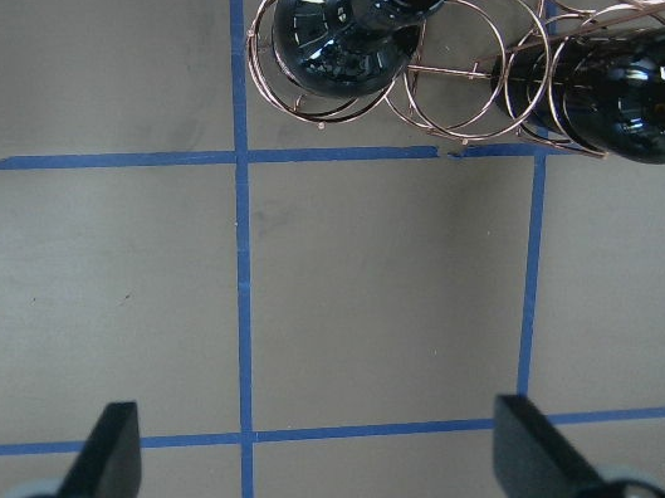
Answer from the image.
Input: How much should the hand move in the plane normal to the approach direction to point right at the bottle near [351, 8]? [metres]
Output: Right by 0.020 metres, then up by 0.126 metres
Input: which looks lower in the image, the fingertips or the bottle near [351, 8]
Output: The fingertips
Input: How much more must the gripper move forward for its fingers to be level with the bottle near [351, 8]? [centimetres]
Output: About 8.2 centimetres
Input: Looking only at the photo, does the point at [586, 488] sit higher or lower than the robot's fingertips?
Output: Lower
